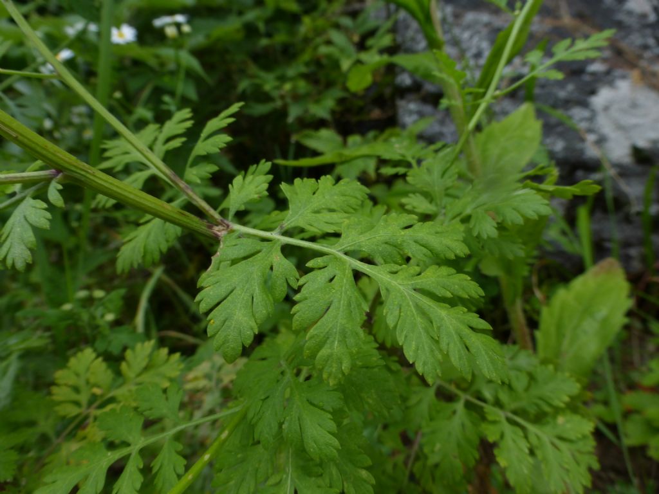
Lengthwise, the small green leaflet at x=401, y=238 comes in at around 4 cm.
At full length, the lobed leaf at x=244, y=292 measures close to 4 cm.
To fit around the lobed leaf at x=244, y=292, the fingers should spread 2 cm.
The width across the fern-like foliage at x=337, y=290 works out to 6 cm.
